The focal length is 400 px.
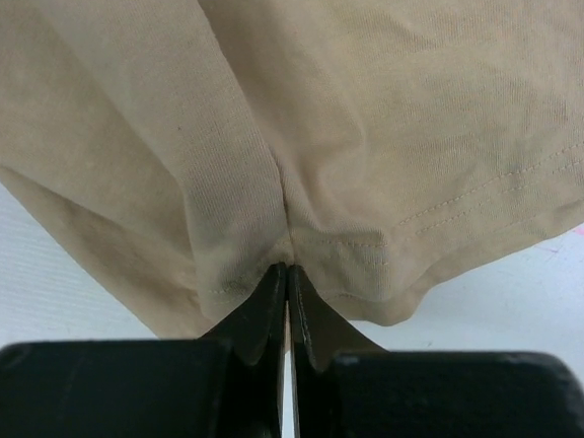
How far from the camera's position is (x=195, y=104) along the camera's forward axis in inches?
4.70

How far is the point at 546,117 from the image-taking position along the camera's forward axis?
0.14 m

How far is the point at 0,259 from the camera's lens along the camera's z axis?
0.534 ft

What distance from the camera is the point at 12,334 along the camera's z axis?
0.589 feet

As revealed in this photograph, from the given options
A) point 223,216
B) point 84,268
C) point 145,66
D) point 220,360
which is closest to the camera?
point 220,360

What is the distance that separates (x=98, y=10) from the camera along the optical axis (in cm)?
10.7

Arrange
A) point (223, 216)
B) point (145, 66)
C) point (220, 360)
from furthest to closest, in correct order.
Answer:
point (223, 216)
point (145, 66)
point (220, 360)

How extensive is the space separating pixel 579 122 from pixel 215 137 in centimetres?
12.8

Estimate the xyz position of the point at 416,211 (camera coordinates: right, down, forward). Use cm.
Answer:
(4.8, -0.3, 15.3)

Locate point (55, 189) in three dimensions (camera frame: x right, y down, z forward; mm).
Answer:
(-85, -11, 141)

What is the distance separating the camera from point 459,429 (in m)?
0.03

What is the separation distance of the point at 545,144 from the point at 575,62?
0.03 m

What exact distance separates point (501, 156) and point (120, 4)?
13.4 cm

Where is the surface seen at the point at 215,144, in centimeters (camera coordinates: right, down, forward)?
(-2.4, -2.3, 12.4)

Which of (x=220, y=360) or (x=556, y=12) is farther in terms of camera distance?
(x=556, y=12)

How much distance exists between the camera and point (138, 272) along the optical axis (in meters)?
0.16

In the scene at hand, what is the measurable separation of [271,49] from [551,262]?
5.71 inches

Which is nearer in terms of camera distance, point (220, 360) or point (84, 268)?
point (220, 360)

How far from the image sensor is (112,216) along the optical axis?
0.15m

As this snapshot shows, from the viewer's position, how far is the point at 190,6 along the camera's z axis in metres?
0.11

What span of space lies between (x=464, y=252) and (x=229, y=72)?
0.12 meters

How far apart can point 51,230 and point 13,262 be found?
0.03 m

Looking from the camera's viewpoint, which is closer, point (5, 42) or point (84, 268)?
point (5, 42)
